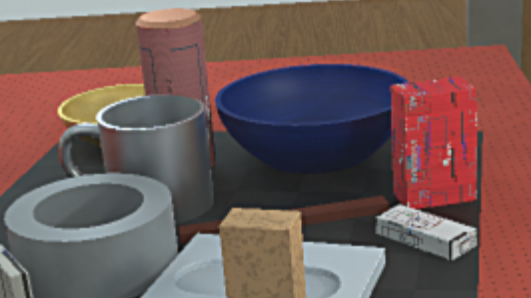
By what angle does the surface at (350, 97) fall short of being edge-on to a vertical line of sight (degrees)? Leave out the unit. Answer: 33
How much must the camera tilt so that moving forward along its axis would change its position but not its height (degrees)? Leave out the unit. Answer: 21
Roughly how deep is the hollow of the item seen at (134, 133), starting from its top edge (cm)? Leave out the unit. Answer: 7.4
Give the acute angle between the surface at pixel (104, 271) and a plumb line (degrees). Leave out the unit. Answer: 0
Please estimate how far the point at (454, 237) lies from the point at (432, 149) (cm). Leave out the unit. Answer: 8.8
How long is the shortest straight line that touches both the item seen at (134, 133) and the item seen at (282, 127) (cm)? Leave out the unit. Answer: 3.0
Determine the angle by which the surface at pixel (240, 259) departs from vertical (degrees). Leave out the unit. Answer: 0
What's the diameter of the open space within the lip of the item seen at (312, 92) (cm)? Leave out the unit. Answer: 15.8
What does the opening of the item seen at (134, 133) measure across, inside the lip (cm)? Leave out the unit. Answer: 7.7
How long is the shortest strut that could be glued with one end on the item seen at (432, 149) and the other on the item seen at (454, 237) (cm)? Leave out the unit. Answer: 1.9
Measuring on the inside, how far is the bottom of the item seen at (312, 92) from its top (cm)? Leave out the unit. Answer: 5.0
